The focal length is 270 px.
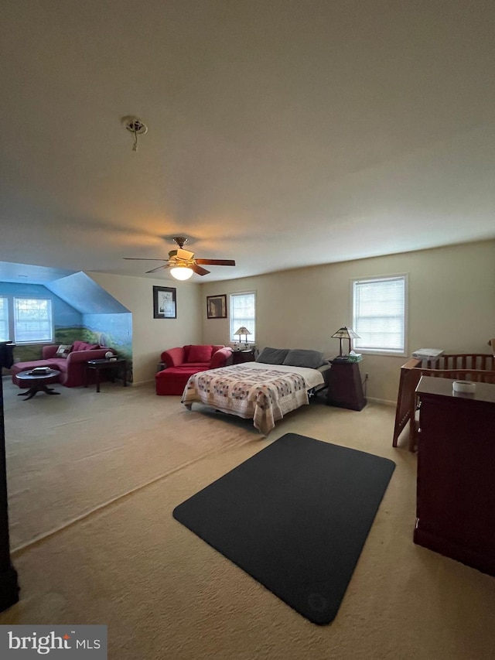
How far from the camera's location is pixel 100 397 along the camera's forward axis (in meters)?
5.05

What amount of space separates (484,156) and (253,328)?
4773mm

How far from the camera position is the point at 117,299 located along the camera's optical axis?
220 inches

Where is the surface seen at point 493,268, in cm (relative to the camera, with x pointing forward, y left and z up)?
(346, -320, 80)

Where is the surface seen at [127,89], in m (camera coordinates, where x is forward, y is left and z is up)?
(1.19, 0.54, 1.07)

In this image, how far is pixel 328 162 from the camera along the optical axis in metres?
1.74

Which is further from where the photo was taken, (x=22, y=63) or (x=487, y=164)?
(x=487, y=164)

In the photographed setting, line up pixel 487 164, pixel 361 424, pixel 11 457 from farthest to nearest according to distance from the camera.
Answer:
pixel 361 424, pixel 11 457, pixel 487 164

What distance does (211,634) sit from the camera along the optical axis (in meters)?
1.20

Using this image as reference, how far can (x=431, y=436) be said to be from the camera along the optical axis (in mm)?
1665

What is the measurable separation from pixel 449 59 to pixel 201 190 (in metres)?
1.57

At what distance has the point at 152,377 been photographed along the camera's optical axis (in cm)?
623

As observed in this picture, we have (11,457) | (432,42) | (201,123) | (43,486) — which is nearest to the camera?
(432,42)

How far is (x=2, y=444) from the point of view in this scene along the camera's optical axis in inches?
53.7

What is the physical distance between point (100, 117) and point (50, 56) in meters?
0.31

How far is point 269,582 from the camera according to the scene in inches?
56.3

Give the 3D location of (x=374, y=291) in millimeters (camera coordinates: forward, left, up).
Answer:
(4457, -2128, 647)

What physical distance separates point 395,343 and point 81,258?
5.19 m

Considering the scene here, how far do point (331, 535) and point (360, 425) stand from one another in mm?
2055

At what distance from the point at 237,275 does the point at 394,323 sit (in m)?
3.24

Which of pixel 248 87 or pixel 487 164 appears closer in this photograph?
pixel 248 87

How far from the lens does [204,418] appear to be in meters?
3.87
